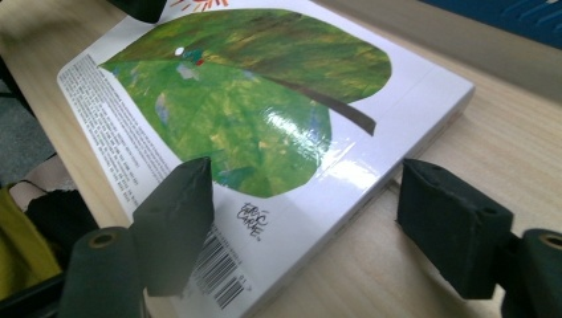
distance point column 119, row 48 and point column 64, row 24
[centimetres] around 8.4 centimetres
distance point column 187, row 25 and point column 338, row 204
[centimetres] around 14.0 centimetres
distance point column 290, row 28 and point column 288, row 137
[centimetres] around 6.3 centimetres
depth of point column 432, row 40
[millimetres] around 132 millimetres
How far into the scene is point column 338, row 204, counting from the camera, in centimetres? around 8.5 centimetres
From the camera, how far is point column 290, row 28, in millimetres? around 133 millimetres
